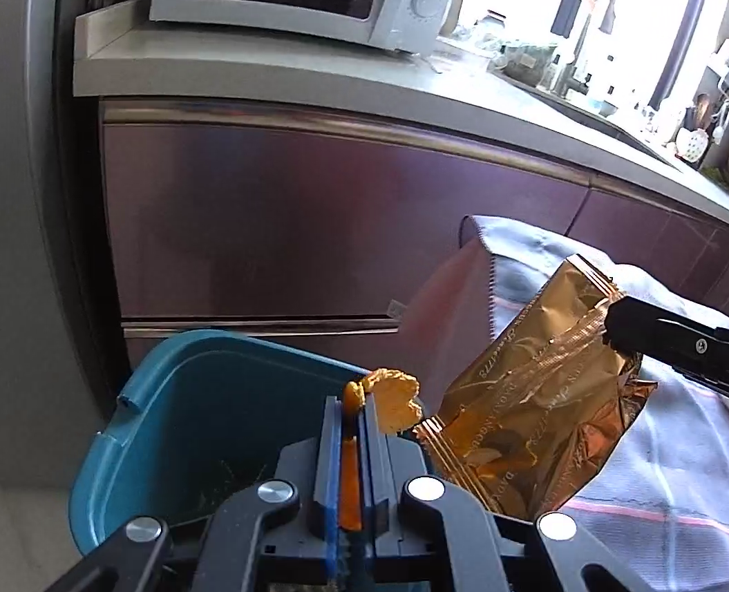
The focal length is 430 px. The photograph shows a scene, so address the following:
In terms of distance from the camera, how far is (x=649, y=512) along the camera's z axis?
0.19 m

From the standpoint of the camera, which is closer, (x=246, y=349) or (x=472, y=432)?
(x=472, y=432)

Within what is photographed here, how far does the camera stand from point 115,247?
0.47 metres

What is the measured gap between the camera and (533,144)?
548mm

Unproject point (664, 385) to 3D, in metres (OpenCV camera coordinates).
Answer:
(0.252, 0.074, 0.286)

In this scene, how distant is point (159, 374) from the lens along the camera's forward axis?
0.25 m

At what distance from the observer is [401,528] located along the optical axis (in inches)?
2.86

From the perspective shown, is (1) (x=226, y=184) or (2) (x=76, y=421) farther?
(2) (x=76, y=421)

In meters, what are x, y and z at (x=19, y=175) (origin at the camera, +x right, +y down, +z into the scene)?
(-0.317, -0.113, 0.284)

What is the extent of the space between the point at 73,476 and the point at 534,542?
2.800ft

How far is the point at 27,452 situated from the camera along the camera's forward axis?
0.53 metres

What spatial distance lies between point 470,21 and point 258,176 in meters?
0.89

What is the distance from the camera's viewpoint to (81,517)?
0.16 m

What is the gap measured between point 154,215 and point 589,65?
129.3 centimetres

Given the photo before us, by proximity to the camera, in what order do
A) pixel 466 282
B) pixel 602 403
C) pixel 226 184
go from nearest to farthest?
pixel 602 403 → pixel 466 282 → pixel 226 184

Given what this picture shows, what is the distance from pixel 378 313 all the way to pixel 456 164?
278mm

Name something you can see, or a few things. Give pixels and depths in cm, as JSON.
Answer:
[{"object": "orange peel scrap", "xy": [391, 398], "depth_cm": 13.9}, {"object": "gold bag", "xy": [536, 405], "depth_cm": 15.1}, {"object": "teal bin", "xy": [204, 398], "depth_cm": 30.1}, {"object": "purple cabinet", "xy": [308, 211], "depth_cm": 52.7}]

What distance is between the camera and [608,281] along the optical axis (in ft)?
0.56
